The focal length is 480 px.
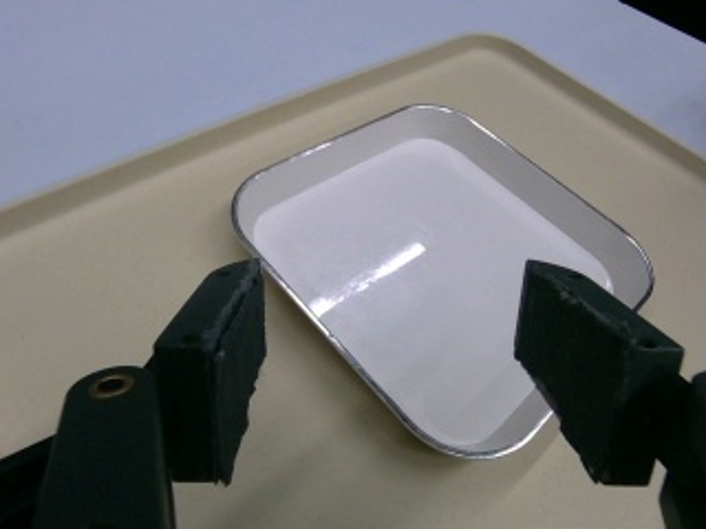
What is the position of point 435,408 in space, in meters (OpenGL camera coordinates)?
(0.032, -0.056, -0.185)

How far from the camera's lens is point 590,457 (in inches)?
3.05

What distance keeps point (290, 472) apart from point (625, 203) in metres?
0.239

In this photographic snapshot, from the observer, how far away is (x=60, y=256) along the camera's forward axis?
0.648ft

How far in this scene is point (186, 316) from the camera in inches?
3.02

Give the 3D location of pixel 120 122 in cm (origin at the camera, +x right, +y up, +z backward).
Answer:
(-12.6, 7.7, -25.7)

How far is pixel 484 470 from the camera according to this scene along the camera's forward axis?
173 mm

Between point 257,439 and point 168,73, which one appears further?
point 168,73

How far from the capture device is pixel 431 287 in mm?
219

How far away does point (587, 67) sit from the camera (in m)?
0.378

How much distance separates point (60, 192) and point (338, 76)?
0.542ft

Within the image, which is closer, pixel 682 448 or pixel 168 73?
pixel 682 448

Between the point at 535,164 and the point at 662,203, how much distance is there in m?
0.088

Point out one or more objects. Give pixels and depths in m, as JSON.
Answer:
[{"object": "dish", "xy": [435, 274], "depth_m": 0.224}, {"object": "tray", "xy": [49, 287], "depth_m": 0.189}]

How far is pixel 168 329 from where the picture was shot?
7.3cm

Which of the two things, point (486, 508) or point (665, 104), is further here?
point (665, 104)

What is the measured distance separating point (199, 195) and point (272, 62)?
0.131 metres

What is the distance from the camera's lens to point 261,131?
0.851 feet
